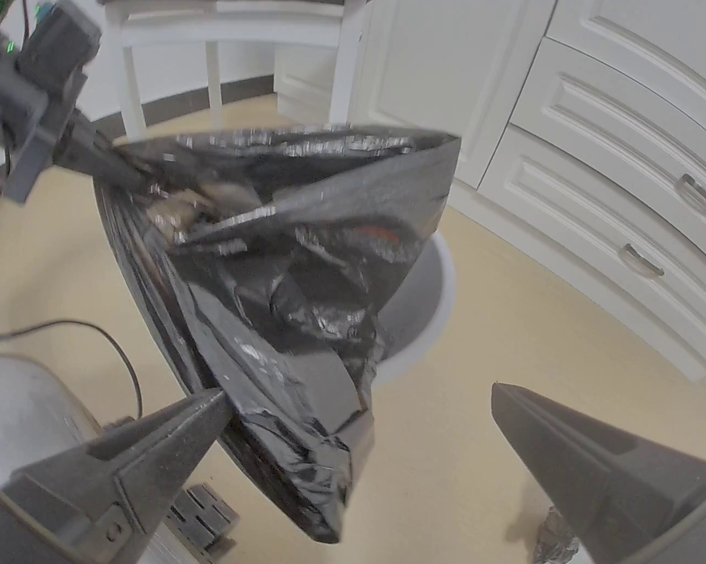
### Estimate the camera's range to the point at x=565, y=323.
0.514 metres.

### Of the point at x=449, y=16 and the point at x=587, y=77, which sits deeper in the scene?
The point at x=449, y=16.

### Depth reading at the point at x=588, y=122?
0.368 metres.

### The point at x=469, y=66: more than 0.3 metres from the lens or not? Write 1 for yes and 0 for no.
1

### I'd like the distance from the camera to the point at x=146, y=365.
0.358 metres.

